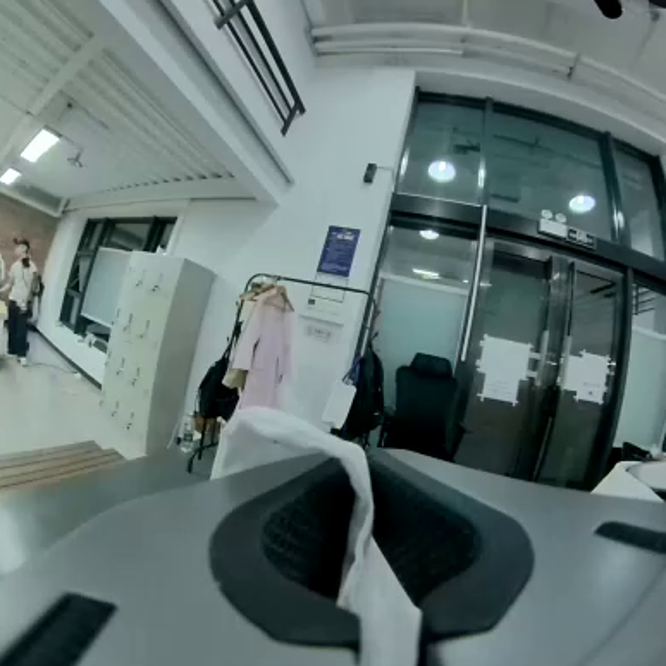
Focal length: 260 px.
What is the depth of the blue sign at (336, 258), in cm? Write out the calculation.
Physical span ≈ 46.2 cm
Opposite edges: (332, 276), (344, 227)
Apparent span = √((344 − 332)² + (276 − 227)²) = 50 px
Depth = focal length × physical span ÷ apparent span = 260 × 46.2 ÷ 50 = 240.2 cm
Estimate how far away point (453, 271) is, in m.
2.48
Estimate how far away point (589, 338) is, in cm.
205.9
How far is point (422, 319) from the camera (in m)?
2.43
